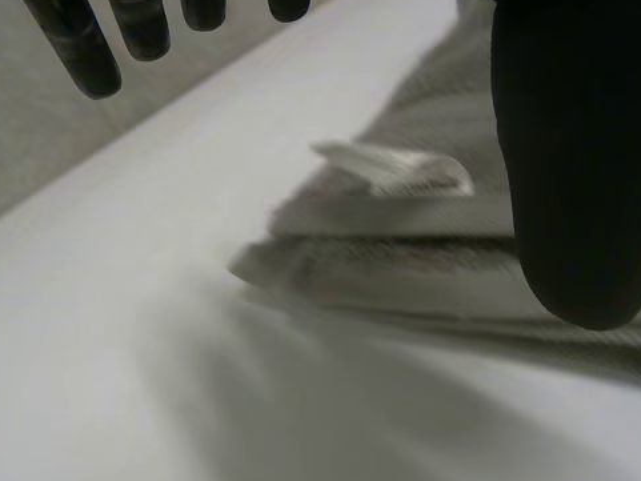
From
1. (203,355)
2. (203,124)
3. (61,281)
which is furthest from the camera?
(203,124)

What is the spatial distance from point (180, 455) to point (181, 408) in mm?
26

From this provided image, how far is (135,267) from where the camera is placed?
373 mm

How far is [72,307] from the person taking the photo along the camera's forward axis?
36.9cm

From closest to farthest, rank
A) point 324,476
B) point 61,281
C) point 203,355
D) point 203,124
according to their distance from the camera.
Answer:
point 324,476
point 203,355
point 61,281
point 203,124

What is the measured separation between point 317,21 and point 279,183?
0.428m

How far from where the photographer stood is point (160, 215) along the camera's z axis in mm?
421

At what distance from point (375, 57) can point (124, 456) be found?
1.298 feet

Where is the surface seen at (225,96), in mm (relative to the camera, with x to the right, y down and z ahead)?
(-111, -169, 605)

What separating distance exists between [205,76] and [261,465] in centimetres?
60.8

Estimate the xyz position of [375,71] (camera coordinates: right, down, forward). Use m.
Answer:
(0.049, -0.152, 0.465)

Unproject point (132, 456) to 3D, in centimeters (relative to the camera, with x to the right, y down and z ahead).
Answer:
(-8.7, 10.0, 24.2)

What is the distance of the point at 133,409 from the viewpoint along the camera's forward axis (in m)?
0.266

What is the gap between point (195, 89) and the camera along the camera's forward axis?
694mm

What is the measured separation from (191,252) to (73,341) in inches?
3.67

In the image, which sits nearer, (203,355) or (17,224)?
(203,355)

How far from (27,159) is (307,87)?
35.6 cm

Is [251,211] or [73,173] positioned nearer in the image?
[251,211]

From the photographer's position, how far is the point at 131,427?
257 mm

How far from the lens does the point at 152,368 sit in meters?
0.284

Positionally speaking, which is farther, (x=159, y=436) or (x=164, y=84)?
(x=164, y=84)

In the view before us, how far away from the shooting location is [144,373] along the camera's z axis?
28.3cm

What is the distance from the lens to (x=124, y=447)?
0.249 m
